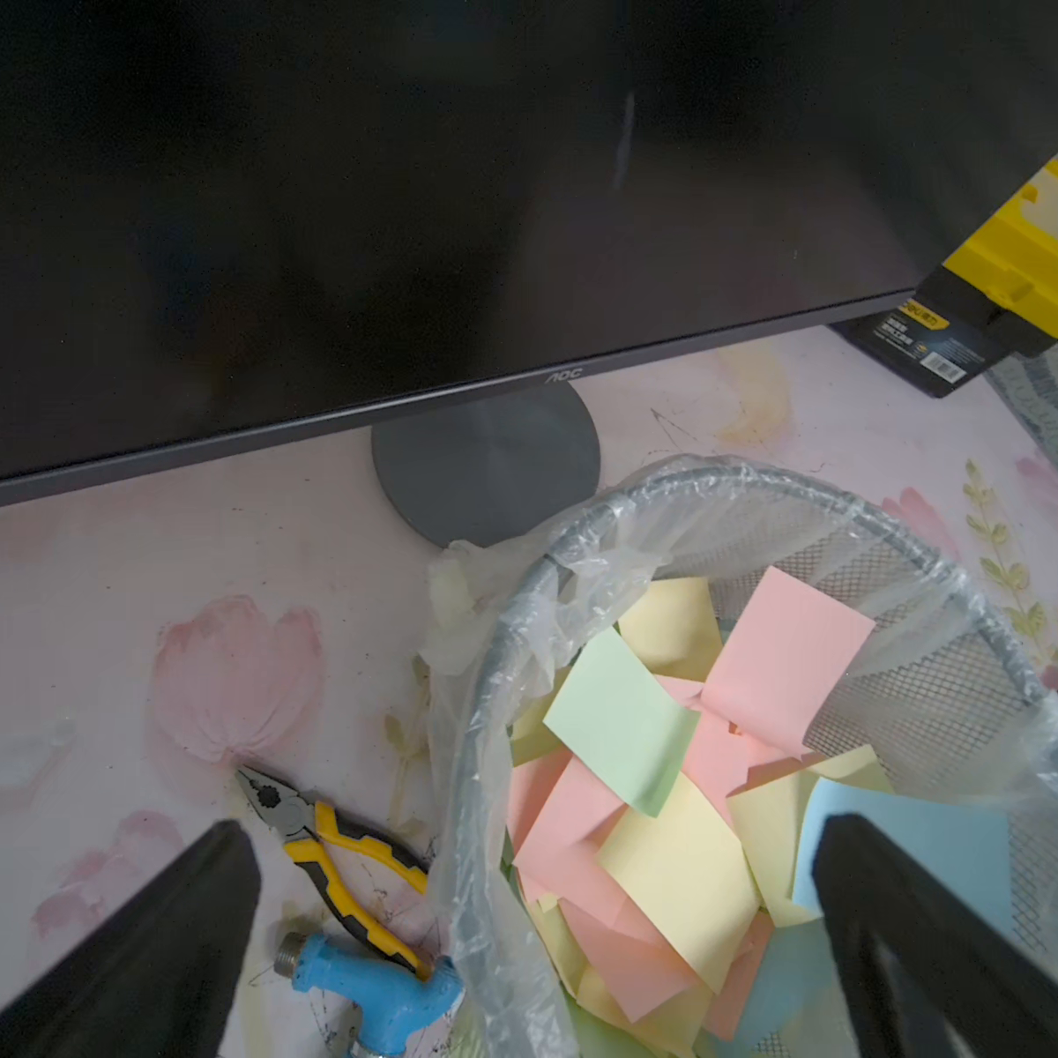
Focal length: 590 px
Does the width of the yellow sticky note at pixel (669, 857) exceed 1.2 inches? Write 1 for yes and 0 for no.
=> 1
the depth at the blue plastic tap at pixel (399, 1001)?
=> 13.4 inches
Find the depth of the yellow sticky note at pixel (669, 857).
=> 10.1 inches
